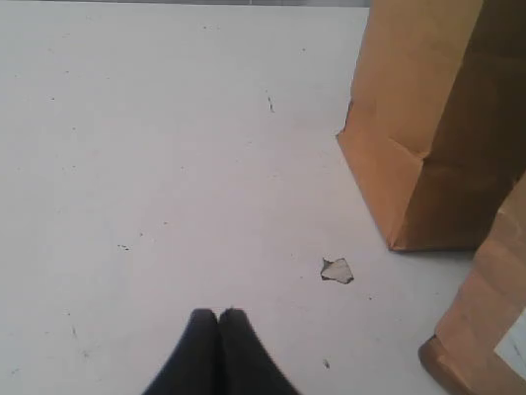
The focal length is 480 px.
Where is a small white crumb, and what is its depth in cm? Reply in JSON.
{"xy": [337, 270], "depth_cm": 31.4}
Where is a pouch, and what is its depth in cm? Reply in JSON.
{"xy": [488, 327], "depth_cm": 21.7}
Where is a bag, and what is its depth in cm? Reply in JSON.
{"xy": [434, 118], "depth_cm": 25.0}
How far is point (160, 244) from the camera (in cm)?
32.6
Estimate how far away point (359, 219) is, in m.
0.350
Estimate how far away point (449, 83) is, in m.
0.236
